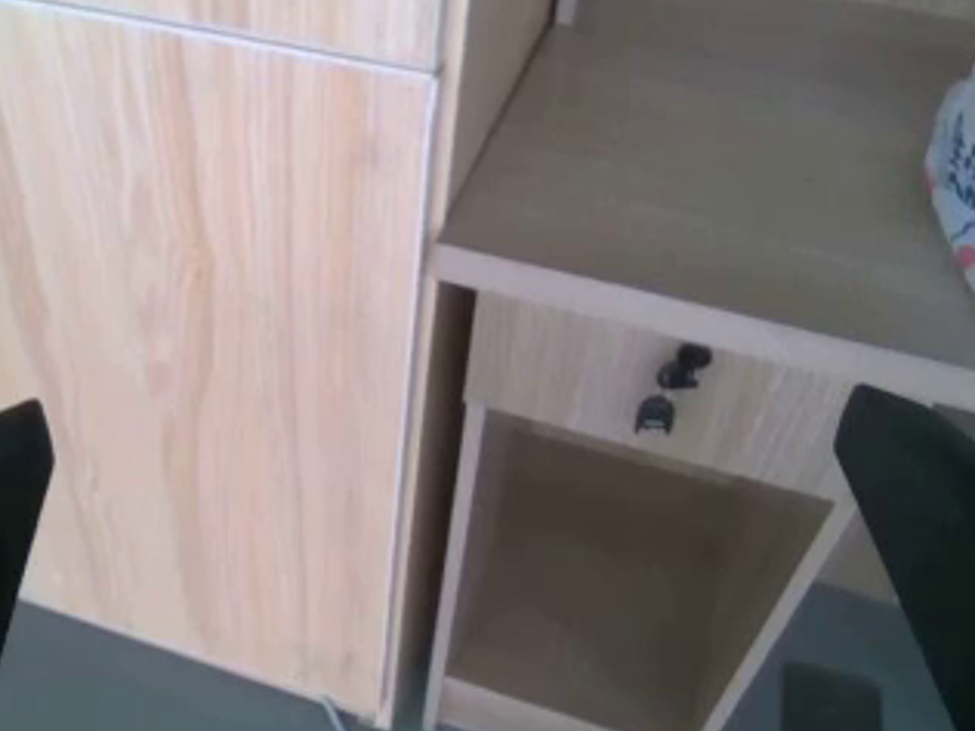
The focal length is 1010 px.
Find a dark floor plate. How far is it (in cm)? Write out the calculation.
Pixel: (831, 714)
Edges: (780, 697), (882, 724)
Span in pixels = √((882 - 780)² + (724 - 697)²) = 106 px
Physical span ≈ 10.7 cm
Depth = focal length · physical span / span in pixels = 1010 · 10.7 / 106 = 102.0 cm
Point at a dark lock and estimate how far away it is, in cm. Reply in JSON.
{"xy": [680, 377], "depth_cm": 60.9}
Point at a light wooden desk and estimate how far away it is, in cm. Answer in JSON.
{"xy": [717, 146], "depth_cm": 67.3}
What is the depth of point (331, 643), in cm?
95.2
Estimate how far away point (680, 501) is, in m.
1.139
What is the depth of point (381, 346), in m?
0.672
